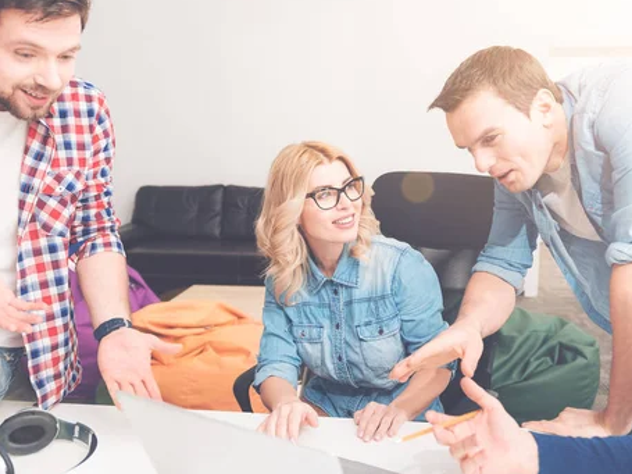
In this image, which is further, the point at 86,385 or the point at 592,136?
the point at 86,385

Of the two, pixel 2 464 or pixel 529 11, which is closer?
pixel 2 464

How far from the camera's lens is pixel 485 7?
12.1 ft

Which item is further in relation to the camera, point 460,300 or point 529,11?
point 529,11

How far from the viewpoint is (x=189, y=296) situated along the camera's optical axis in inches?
108

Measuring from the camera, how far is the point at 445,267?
177 centimetres

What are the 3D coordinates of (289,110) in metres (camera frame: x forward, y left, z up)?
(3.97, 0.17, 0.82)

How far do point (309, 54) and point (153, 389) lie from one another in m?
3.14

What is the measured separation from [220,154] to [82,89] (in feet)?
9.29

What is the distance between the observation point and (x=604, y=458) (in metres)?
0.81

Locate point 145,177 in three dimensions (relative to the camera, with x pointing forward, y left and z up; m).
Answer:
(4.29, 1.18, 0.41)

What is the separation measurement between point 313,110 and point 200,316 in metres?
2.14

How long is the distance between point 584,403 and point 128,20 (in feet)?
11.8

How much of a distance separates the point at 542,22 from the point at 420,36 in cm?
74

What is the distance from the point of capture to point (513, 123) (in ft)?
3.73

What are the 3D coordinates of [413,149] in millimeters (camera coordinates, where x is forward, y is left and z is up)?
(3814, -612, 550)

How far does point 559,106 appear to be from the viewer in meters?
1.16

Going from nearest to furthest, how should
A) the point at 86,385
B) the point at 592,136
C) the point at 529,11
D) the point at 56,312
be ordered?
the point at 592,136
the point at 56,312
the point at 86,385
the point at 529,11

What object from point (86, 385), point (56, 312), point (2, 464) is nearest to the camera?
point (2, 464)

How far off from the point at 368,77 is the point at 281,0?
2.53ft

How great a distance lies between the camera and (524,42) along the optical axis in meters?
3.69

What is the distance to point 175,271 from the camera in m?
3.92

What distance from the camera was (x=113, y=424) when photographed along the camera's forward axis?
40.9 inches
